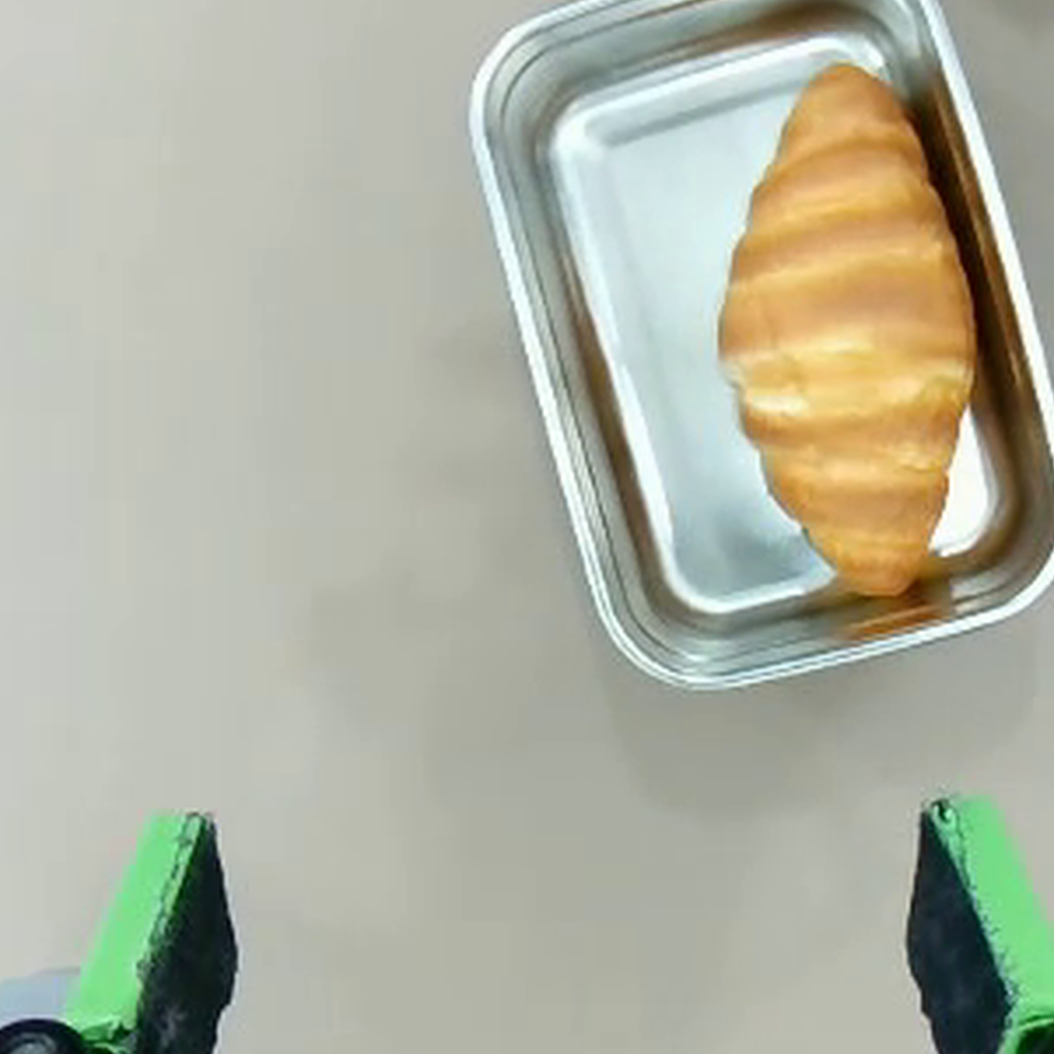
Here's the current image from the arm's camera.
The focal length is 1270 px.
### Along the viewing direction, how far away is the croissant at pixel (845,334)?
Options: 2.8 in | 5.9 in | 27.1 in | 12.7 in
12.7 in

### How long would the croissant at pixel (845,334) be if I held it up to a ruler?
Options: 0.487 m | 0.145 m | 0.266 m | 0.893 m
0.145 m

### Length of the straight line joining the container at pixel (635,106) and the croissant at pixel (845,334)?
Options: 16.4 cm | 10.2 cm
10.2 cm

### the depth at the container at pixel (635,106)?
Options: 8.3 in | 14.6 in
14.6 in

